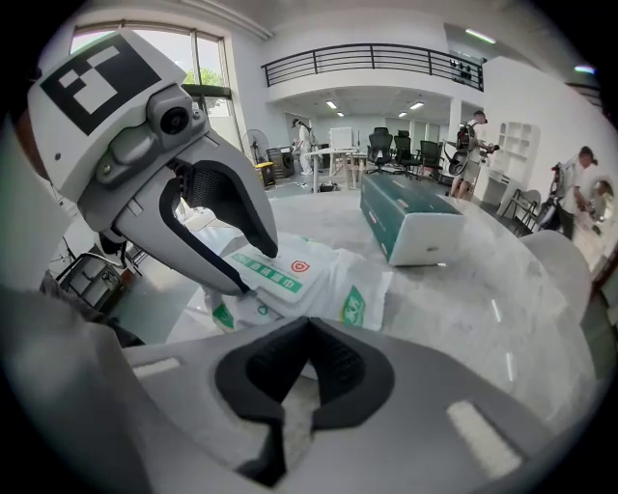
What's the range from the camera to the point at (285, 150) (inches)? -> 151.0
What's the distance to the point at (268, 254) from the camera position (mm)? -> 130
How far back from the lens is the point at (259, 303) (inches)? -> 4.2
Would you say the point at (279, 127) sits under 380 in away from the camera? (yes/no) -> yes
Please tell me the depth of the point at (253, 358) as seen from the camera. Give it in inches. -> 2.0
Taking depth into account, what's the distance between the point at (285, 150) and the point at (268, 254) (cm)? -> 471.8
